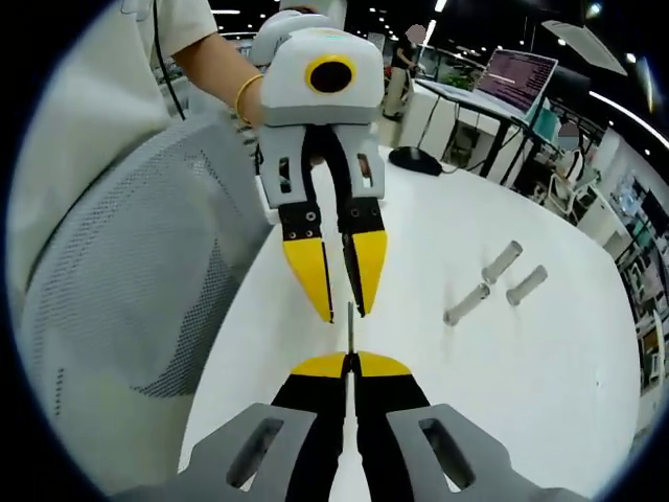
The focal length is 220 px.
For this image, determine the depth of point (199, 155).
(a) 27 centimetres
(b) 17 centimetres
b
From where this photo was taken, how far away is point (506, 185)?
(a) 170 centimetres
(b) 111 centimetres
a
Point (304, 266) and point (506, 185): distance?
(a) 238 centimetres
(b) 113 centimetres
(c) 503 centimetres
a
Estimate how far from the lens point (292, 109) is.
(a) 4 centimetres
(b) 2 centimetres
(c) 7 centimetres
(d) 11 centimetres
d
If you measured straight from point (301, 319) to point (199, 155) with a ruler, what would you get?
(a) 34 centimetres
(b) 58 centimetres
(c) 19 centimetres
c
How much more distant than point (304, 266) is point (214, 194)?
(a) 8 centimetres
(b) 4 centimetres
a
